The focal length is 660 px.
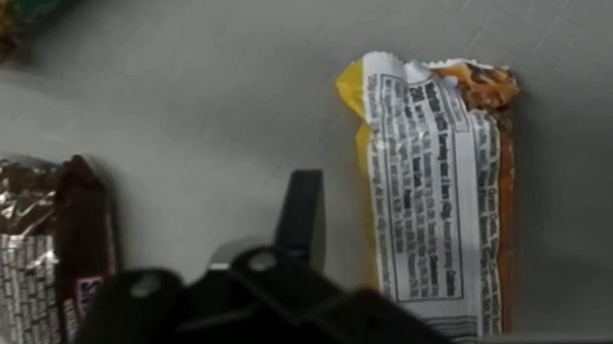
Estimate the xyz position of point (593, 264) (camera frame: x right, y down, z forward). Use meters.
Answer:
(0.095, 0.031, 0.213)

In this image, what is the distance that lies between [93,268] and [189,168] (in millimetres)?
39

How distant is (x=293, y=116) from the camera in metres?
0.199

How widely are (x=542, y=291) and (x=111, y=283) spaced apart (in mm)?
155

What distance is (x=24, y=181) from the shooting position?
0.631 feet

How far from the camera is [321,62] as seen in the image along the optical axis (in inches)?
7.54

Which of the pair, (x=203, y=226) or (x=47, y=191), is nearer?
(x=47, y=191)

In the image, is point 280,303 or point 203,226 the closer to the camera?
point 280,303

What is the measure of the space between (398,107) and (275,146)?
0.147ft

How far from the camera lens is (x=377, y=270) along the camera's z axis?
0.612ft

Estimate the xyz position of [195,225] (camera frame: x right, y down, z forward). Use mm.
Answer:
(-35, 17, 216)

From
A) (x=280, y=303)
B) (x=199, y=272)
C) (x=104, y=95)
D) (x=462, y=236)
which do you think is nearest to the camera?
(x=280, y=303)

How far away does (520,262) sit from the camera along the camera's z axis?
0.214 m

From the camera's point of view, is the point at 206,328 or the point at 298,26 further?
the point at 298,26

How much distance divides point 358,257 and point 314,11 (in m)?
0.081

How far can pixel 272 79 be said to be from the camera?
0.195 meters

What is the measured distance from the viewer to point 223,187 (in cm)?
21.0

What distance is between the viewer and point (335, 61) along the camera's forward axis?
0.626 feet

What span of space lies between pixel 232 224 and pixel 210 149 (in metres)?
0.026

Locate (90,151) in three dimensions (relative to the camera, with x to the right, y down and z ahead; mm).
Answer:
(-65, -7, 208)

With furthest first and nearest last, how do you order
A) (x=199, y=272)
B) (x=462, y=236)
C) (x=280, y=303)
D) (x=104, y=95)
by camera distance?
(x=199, y=272)
(x=104, y=95)
(x=462, y=236)
(x=280, y=303)

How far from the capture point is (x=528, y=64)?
0.614 feet

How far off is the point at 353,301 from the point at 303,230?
0.034 metres
